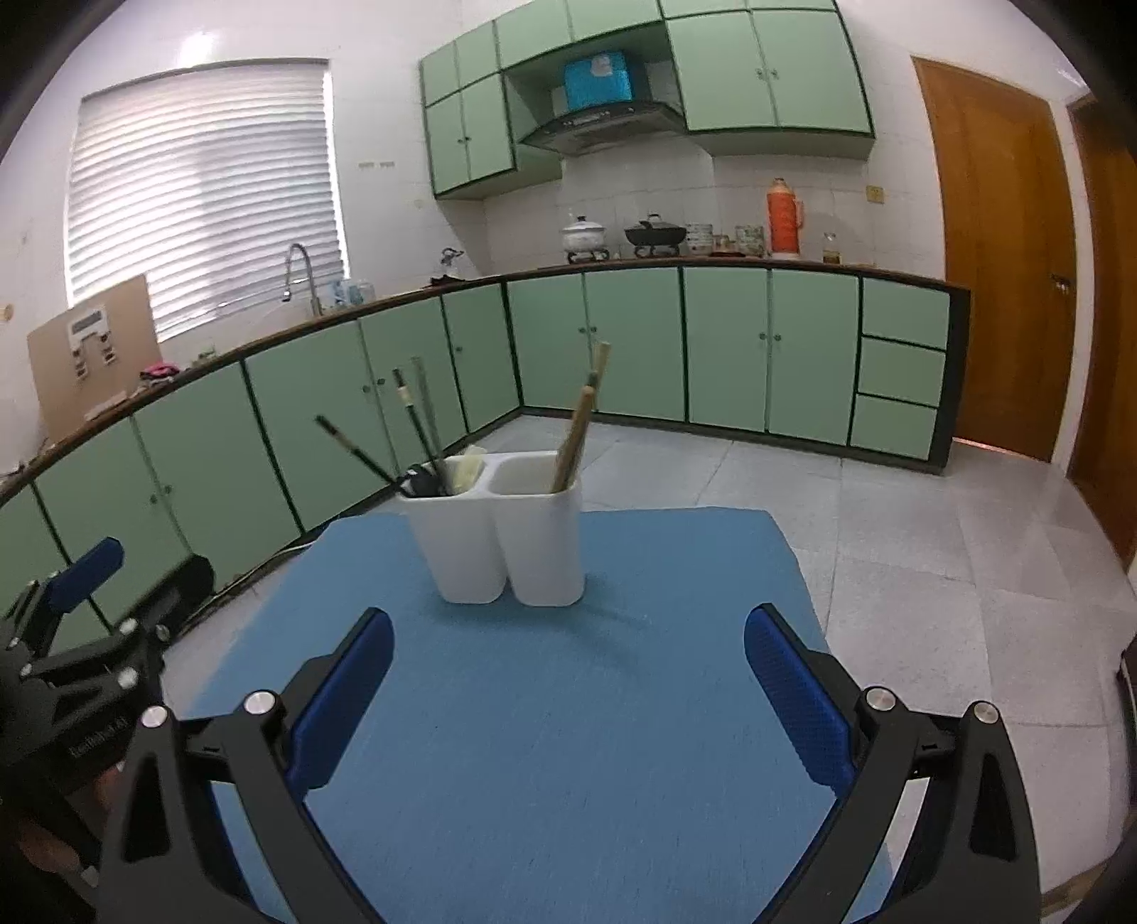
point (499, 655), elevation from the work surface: 0 mm
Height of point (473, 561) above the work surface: 53 mm
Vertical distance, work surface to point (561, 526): 89 mm
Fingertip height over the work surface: 177 mm
